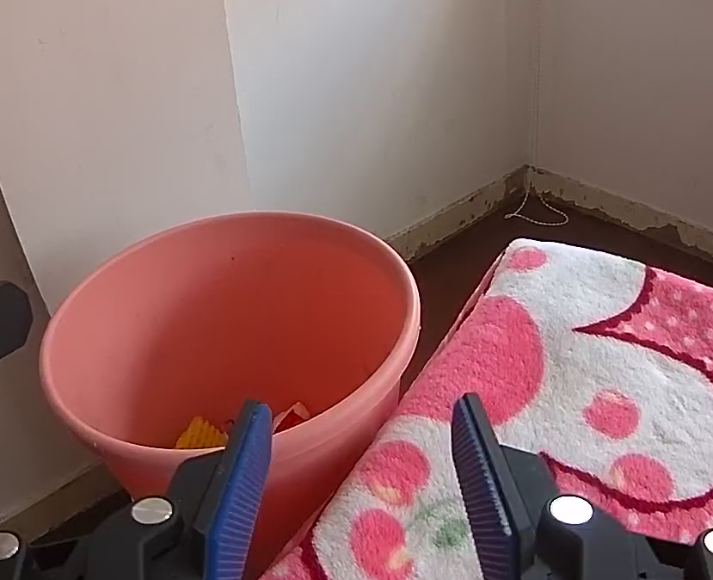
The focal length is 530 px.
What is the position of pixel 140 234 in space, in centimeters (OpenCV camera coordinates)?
(-23.1, -5.8, 53.5)

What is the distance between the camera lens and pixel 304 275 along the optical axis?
1.281 ft

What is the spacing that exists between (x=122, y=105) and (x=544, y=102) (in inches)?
47.16

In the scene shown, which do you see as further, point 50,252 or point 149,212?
point 149,212

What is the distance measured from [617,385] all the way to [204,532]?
248 mm

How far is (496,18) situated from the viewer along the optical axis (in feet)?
3.774

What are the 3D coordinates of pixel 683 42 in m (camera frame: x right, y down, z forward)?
(0.763, -0.571, 0.968)

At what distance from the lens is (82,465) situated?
2.324ft

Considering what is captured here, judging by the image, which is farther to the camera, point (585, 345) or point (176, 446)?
point (176, 446)

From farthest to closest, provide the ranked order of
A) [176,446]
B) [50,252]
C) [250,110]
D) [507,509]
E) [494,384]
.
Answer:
[250,110], [50,252], [176,446], [494,384], [507,509]

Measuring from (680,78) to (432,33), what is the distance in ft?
2.010

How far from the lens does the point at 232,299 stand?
407mm

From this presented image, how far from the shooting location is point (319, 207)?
1.022 meters

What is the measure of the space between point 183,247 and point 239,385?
0.443 ft

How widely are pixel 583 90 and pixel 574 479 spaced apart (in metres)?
1.286

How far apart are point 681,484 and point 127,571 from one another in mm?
242

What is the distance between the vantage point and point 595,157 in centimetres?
131.2

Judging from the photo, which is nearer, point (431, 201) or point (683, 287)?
point (683, 287)

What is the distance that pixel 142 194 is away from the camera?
0.518 m

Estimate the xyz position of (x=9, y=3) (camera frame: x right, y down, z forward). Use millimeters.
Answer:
(-303, -245, 338)

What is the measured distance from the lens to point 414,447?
0.234m

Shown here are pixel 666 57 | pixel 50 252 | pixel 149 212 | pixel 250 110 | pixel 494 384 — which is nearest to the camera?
pixel 494 384

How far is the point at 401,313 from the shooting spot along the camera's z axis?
305 mm
